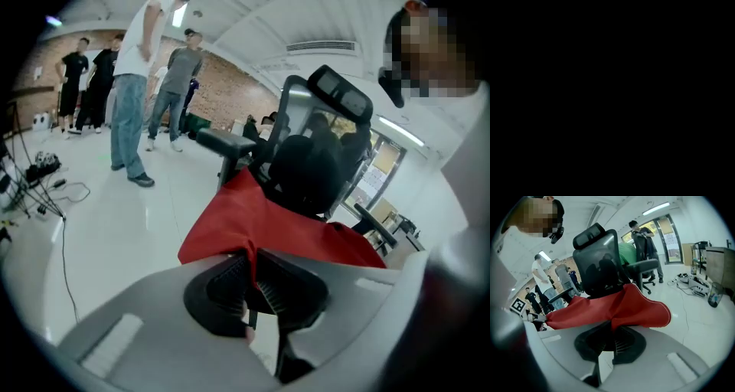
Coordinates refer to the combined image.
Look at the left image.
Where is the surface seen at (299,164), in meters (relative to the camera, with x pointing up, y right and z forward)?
(0.116, 0.213, 0.441)

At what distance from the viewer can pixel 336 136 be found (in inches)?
16.15

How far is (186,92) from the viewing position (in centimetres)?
108.9

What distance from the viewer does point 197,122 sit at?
2420mm

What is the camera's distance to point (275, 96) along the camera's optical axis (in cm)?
353.0

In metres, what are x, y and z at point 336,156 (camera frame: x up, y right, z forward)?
(0.168, 0.401, 0.427)

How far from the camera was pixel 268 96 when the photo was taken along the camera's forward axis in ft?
11.108

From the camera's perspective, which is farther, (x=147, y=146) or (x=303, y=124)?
(x=147, y=146)

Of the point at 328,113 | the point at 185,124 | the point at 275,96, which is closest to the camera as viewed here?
the point at 328,113

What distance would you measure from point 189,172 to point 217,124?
111.21 inches

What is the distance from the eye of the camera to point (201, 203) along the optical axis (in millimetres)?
922

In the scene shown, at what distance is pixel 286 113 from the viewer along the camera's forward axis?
40.5 cm

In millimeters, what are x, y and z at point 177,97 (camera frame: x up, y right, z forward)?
(1188, -865, 1048)

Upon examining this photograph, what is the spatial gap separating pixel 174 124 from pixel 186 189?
3.547ft

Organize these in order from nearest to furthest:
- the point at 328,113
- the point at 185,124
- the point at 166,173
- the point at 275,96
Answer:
the point at 328,113 < the point at 166,173 < the point at 185,124 < the point at 275,96

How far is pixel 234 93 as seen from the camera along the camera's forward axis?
2845mm

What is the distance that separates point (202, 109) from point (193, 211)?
10.713ft

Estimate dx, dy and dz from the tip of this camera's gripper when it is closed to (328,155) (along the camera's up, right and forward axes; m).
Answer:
(0.220, 0.343, 0.316)

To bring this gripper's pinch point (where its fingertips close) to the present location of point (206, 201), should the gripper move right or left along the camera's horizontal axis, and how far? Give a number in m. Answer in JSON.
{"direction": "left", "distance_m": 0.370}

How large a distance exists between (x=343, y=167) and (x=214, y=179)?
3.950 ft

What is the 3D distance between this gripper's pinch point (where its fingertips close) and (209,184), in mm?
1161

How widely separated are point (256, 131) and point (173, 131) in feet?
3.958

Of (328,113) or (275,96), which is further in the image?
(275,96)

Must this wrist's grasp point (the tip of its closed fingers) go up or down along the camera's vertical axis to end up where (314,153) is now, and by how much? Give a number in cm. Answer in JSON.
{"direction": "up", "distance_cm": 22.0}

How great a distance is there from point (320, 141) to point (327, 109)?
0.164 m

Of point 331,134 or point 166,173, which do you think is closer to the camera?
point 331,134

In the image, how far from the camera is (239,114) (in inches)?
133.09
